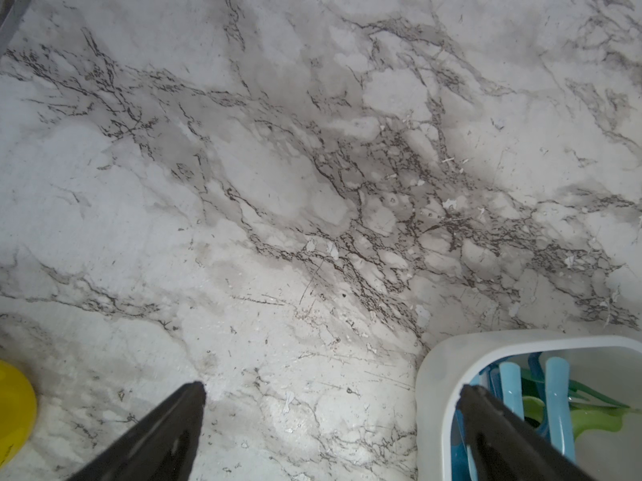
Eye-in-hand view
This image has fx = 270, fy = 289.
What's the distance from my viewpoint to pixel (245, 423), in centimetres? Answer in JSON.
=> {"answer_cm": 20.3}
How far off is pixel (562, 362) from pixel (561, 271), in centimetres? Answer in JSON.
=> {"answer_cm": 10.2}
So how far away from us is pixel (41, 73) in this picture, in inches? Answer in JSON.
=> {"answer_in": 7.8}
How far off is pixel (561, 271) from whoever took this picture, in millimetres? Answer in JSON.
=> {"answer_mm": 231}
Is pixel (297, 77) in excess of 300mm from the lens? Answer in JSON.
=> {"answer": false}
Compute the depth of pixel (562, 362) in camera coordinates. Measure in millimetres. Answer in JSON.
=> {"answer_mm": 163}
